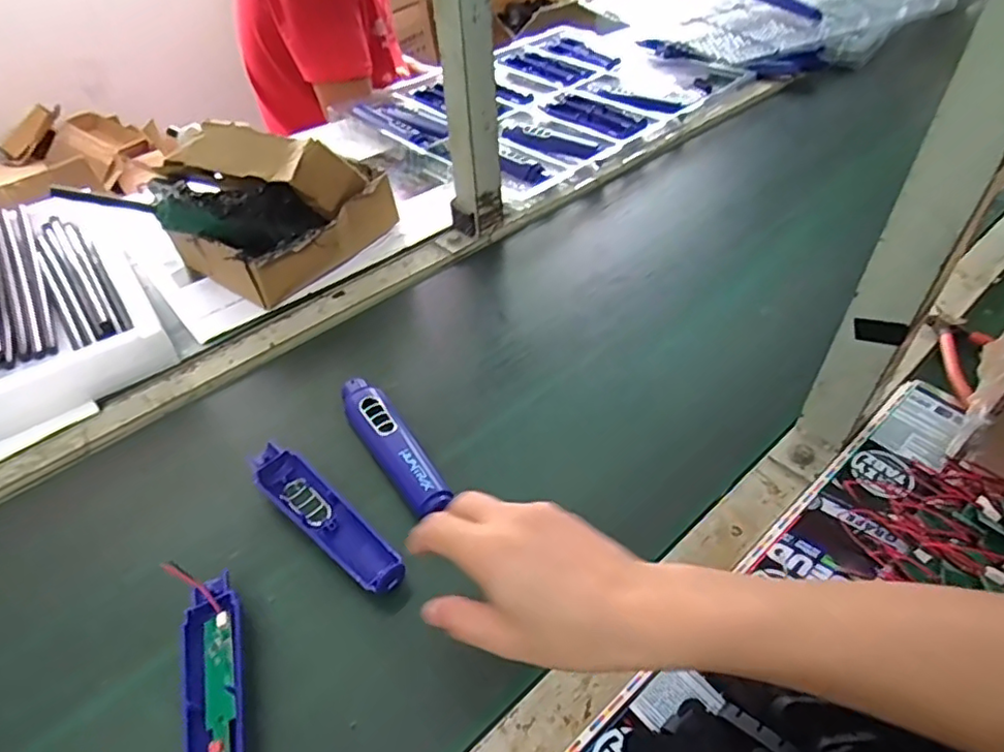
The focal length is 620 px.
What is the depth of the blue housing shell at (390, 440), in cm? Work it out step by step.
Opposite edges: (347, 381), (439, 511)
True span ≈ 13.4 cm
Span in the image = √((439 − 347)² + (511 − 381)²) = 159 px
Distance from the camera = focal length × true span ÷ span in the image = 620 × 13.4 ÷ 159 = 52.3 cm
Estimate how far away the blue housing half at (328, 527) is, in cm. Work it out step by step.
Opposite edges: (261, 454), (395, 588)
True span ≈ 14.6 cm
Span in the image = √((395 − 261)² + (588 − 454)²) = 190 px
Distance from the camera = focal length × true span ÷ span in the image = 620 × 14.6 ÷ 190 = 47.6 cm
